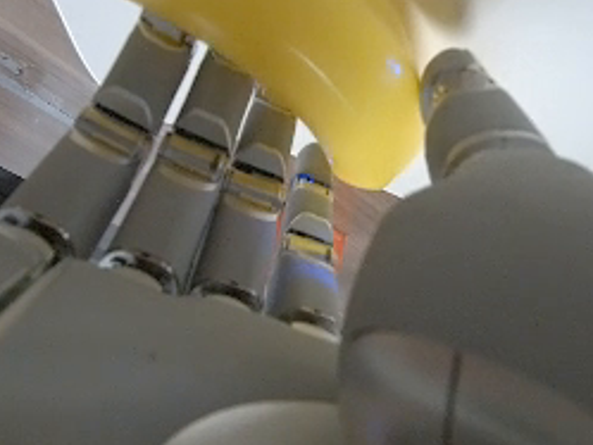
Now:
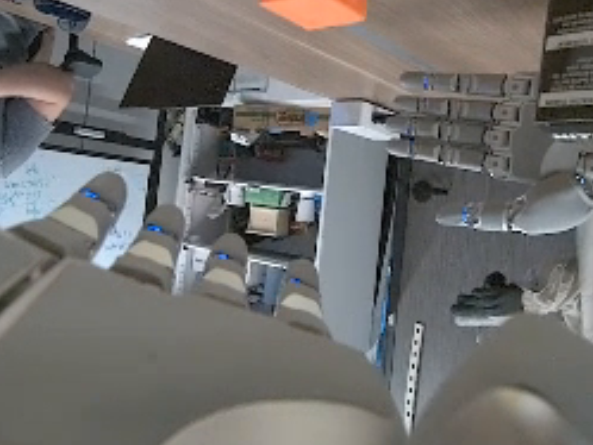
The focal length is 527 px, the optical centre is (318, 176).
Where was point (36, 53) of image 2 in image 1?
hidden
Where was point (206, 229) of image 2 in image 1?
hidden
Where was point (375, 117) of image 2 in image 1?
hidden
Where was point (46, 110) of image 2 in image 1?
hidden
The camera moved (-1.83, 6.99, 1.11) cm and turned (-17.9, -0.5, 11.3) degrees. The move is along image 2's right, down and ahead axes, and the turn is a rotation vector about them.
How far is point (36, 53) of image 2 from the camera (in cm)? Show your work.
In image 1: hidden, so can't triangulate
Estimated depth ≈ 143.9 cm
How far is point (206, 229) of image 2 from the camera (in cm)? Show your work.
In image 1: hidden, so can't triangulate
Estimated depth ≈ 263.2 cm
